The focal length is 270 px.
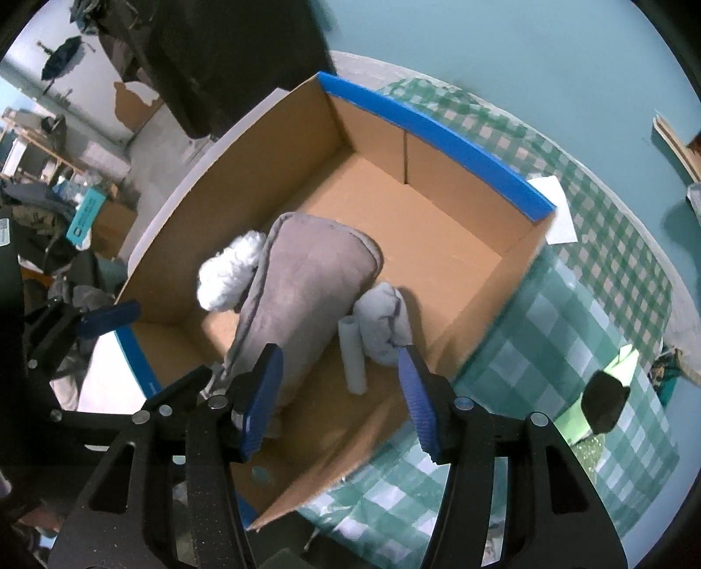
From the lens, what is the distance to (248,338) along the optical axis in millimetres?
221

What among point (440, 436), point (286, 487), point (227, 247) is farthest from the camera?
point (227, 247)

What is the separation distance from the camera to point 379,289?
208 mm

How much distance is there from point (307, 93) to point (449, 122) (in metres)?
0.609

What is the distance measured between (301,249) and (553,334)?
258 millimetres

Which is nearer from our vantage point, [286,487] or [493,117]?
[286,487]

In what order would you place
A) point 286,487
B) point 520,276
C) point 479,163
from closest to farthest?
point 520,276 < point 479,163 < point 286,487

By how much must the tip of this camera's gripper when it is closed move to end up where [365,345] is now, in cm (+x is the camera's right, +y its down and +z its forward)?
(1.9, 1.2, 7.7)

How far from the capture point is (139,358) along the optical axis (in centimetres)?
18.2

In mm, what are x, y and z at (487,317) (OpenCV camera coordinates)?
(79, 18, 129)

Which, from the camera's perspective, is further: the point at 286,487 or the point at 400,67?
the point at 400,67

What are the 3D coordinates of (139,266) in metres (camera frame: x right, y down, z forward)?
(-0.172, -0.015, 0.187)

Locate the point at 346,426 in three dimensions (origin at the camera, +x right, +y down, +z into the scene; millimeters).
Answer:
(6, 132, 225)

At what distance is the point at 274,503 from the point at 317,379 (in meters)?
0.122

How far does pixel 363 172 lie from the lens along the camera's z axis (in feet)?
0.893

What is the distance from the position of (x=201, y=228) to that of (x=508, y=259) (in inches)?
10.33

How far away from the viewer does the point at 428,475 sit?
0.654ft

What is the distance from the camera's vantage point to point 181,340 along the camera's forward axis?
0.851 ft

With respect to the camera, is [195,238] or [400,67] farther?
[400,67]

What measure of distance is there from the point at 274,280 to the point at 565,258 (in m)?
0.647

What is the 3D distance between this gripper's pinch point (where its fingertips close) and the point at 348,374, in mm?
97

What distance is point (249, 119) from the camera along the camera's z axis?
0.333m

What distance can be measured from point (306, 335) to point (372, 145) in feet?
0.618

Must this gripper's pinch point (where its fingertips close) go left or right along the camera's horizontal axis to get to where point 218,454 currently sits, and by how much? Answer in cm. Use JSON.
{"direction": "left", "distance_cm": 3.3}

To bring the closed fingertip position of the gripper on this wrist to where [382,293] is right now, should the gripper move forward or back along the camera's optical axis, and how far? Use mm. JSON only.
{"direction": "forward", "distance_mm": 74}

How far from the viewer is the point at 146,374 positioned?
6.84 inches

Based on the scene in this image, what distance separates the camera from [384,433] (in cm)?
12.9
